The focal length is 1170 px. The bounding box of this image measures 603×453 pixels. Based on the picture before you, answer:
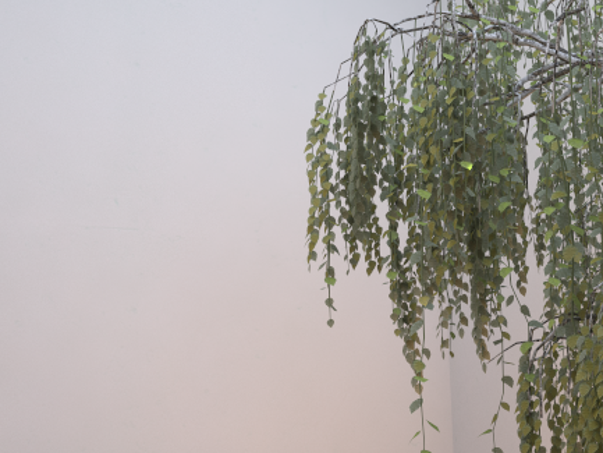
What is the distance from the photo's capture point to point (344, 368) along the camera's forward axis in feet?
15.4

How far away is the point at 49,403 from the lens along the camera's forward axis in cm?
419

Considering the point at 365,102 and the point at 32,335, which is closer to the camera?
the point at 365,102

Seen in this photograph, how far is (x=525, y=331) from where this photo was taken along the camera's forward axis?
178 inches

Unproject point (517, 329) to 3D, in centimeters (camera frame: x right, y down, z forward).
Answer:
(81, 40, 456)

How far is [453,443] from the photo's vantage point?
486 cm

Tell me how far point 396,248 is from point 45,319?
1845 mm

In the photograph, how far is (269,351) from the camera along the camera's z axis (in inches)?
180

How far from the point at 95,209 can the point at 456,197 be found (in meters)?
2.26

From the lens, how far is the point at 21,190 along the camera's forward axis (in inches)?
169

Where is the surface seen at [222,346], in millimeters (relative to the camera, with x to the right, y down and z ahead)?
(-252, 424, 4496)

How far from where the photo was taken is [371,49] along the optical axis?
2584mm

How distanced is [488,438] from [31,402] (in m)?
1.60

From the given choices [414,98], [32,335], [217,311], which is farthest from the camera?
[217,311]

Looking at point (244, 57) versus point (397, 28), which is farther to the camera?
point (244, 57)

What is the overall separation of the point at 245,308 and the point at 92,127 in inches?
31.9

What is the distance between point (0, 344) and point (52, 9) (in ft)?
3.77

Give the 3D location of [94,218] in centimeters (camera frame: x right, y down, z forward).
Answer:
(-65, -3, 439)

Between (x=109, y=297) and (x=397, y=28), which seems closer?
(x=397, y=28)

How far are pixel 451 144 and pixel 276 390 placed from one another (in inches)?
92.1

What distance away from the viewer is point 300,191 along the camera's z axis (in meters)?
4.78

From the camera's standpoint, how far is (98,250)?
4.37 m

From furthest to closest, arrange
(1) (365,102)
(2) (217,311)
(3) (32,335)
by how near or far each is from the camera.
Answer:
(2) (217,311) > (3) (32,335) > (1) (365,102)
